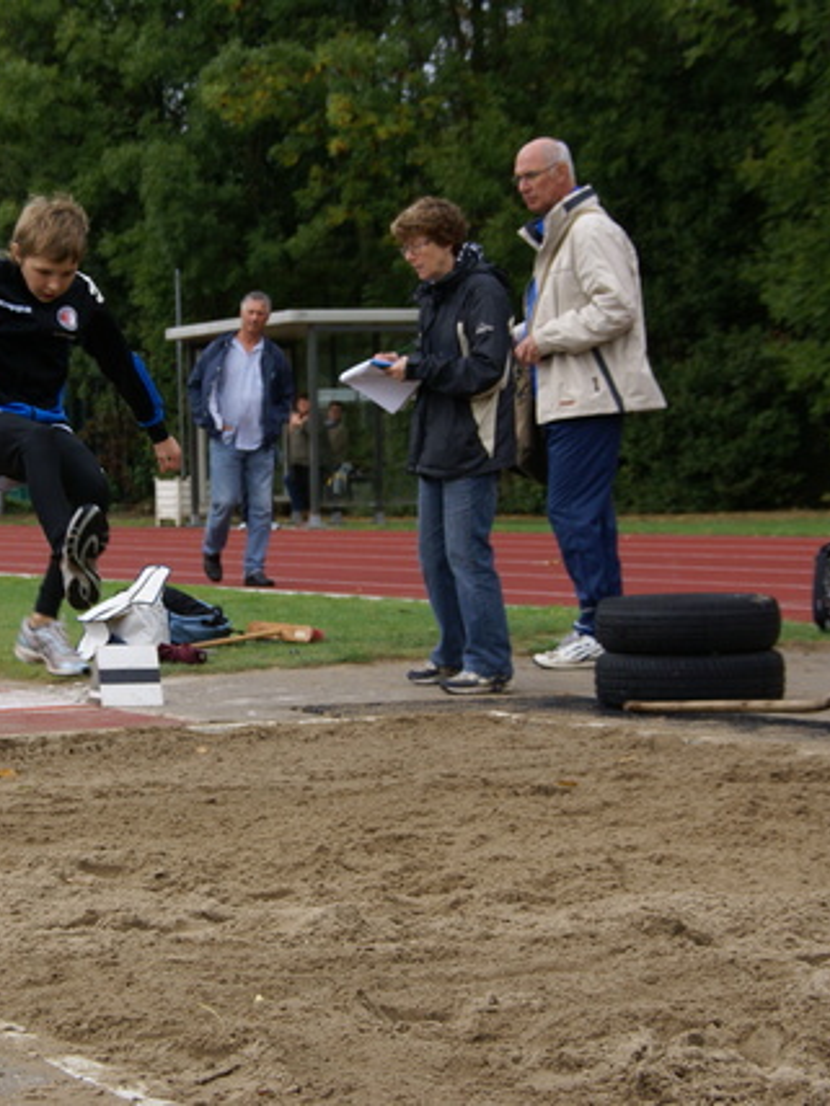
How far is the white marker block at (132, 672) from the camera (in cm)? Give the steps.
Edge pixels: (91, 679), (161, 679)
Physical size ≈ 28.5 cm
Size in the image = 161 − 91 = 70 px
Focal length ≈ 1880 px
Distance from the camera = focal length × physical size ÷ size in the image = 1880 × 28.5 ÷ 70 = 765.4 cm
